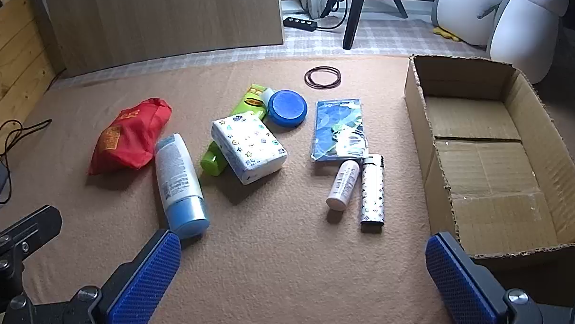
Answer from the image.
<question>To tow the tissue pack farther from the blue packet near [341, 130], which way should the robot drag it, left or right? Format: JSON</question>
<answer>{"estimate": "left"}</answer>
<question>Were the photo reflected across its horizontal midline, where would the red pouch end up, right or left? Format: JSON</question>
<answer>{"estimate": "left"}</answer>
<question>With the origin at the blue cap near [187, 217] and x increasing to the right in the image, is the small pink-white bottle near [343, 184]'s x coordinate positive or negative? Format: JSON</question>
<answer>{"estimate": "positive"}</answer>
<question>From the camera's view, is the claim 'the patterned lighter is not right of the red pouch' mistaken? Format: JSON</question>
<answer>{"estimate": "yes"}</answer>
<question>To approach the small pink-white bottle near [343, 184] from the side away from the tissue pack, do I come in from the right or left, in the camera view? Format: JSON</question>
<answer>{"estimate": "right"}</answer>
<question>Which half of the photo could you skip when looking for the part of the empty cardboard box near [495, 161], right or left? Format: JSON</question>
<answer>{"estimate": "left"}</answer>
